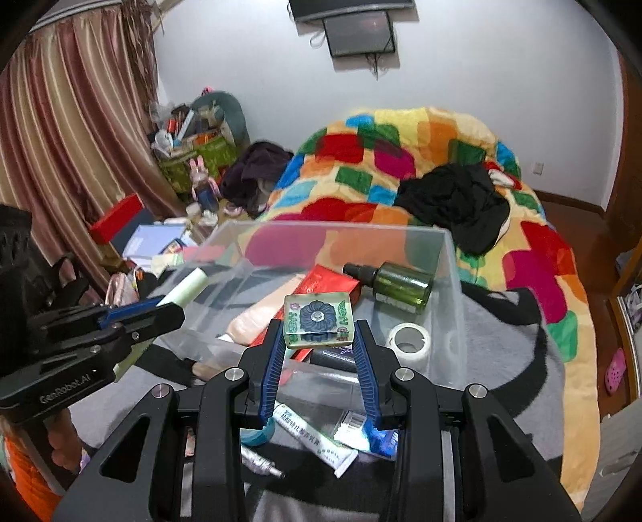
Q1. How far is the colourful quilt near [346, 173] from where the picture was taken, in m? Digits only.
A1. 0.667

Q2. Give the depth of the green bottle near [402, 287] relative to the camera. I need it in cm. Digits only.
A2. 22.0

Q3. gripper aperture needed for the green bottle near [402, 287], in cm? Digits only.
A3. 3.9

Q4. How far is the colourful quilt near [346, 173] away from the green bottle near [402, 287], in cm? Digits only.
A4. 52.9

